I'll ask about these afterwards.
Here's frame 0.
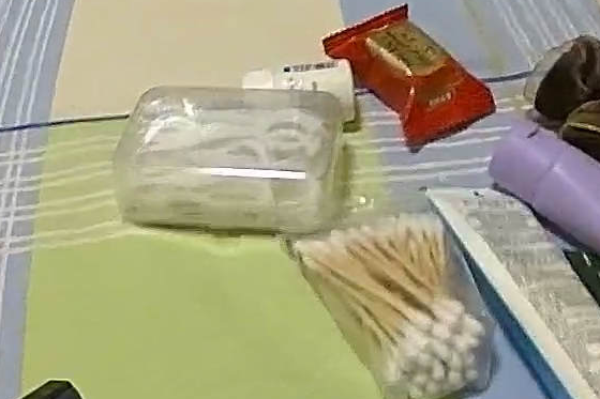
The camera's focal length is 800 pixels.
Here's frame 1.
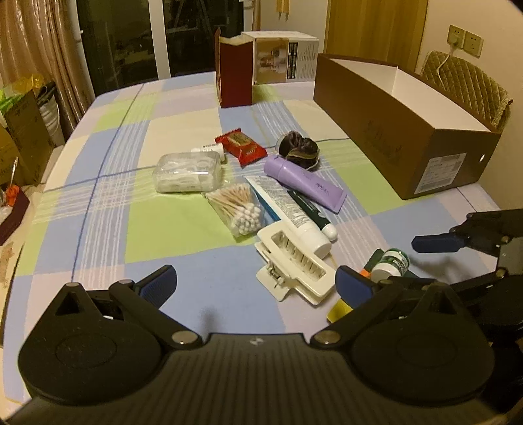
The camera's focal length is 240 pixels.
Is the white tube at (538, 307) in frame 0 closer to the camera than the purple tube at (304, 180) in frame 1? Yes
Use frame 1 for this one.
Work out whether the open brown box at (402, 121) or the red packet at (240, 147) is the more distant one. The red packet
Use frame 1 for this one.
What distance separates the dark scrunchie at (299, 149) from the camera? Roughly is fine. 0.32m
